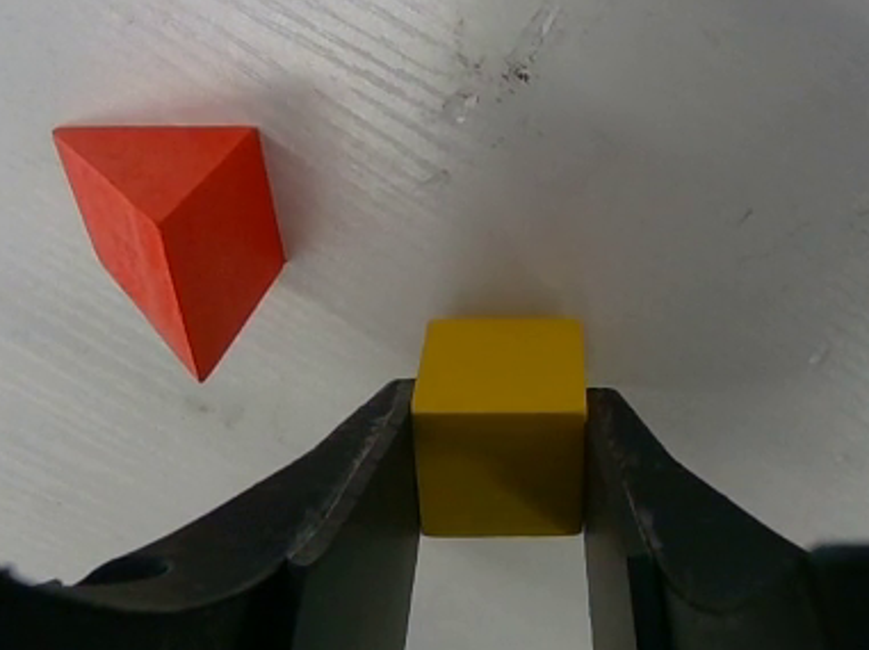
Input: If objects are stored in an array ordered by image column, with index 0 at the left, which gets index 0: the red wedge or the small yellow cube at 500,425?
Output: the red wedge
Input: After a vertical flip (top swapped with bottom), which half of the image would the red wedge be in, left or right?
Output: left
